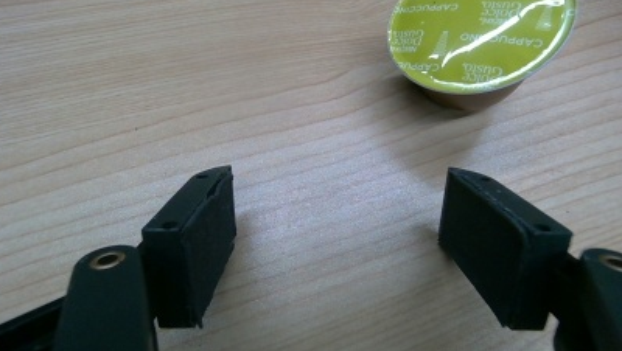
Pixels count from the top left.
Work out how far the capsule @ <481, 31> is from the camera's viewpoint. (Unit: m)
About 0.104 m.
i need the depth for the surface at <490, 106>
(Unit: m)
About 0.132 m.
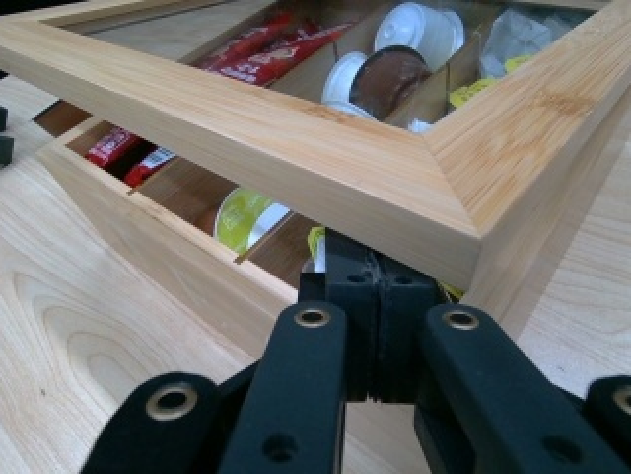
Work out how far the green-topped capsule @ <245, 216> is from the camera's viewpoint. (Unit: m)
About 0.190 m.
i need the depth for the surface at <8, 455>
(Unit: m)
About 0.195 m.
